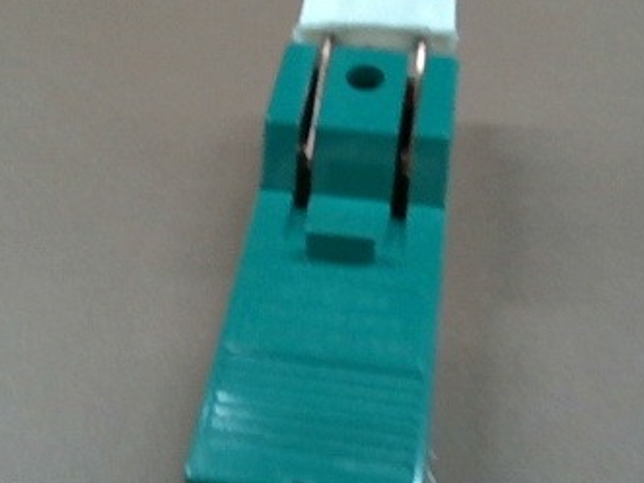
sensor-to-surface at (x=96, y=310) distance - 191 millimeters.
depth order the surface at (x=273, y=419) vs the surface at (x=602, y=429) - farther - The surface at (x=602, y=429).
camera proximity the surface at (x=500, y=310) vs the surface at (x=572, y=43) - The surface at (x=500, y=310).
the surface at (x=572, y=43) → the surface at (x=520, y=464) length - 149 millimeters.
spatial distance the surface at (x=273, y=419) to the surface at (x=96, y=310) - 71 millimeters.
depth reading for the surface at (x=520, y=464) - 163 millimeters.
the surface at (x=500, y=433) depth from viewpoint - 168 millimeters.
